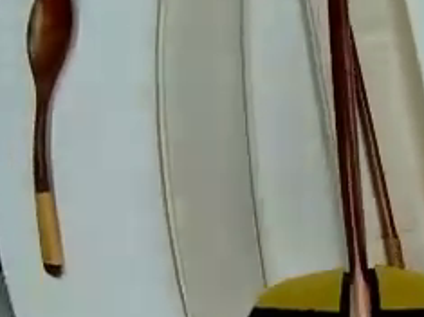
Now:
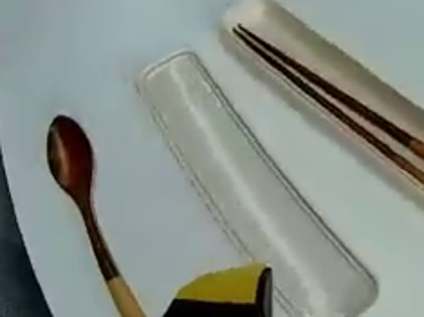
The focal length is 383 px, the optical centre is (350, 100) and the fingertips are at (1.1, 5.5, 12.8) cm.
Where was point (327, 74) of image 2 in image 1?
[379, 77]
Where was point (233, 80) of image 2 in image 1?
[270, 19]
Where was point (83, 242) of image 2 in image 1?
[29, 137]
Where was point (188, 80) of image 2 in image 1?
out of view
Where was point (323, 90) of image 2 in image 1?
[355, 97]
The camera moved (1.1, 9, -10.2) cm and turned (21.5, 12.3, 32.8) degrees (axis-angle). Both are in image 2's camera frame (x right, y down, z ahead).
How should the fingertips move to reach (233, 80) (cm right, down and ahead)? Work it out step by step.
Match in image 1: (270, 19)
Lens distortion: small
With the camera's turn undone = (270, 19) rotated by (-21.5, -12.3, -32.8) degrees = (188, 243)
Disparity in y = 243 - 80 = 163 px
Pixels from centre = 243 - 100 = 143 px
Depth = (focal length · move down - pixels from centre · move ahead) / disparity = (383 · 9 - 143 · (-10.2)) / 163 = (3447 - (-1458.6)) / 163 = 4905.6 / 163 = 30.1 cm
Right of the camera ≈ -9.5 cm
Down from the camera ≈ -1.7 cm
From the fingertips = (right, down, depth) - fingertips = (-9.5, -1.7, 30.1) - (1.1, 5.5, 12.8) = (-10.6, -7.2, 17.3) cm
Between the fingers? no
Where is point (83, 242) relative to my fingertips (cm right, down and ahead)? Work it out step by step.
Match in image 1: (29, 137)
Lens distortion: too large to triangulate
Depth ≈ 20.2 cm
Right of the camera ≈ -18.3 cm
Down from the camera ≈ 9.7 cm
From the fingertips = (right, down, depth) - fingertips = (-18.3, 9.7, 20.2) - (1.1, 5.5, 12.8) = (-19.4, 4.2, 7.4) cm
Between the fingers? no
